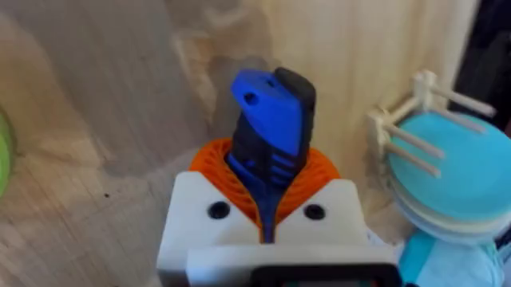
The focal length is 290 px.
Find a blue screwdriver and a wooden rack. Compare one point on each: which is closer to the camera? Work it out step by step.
Blue screwdriver: pixel (271, 119), depth ≈ 16.0 cm
Wooden rack: pixel (406, 152), depth ≈ 28.2 cm
Comparison: 16.0 < 28.2
Closer: blue screwdriver
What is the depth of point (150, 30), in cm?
15.0
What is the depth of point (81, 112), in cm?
14.9
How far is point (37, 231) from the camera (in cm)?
16.5
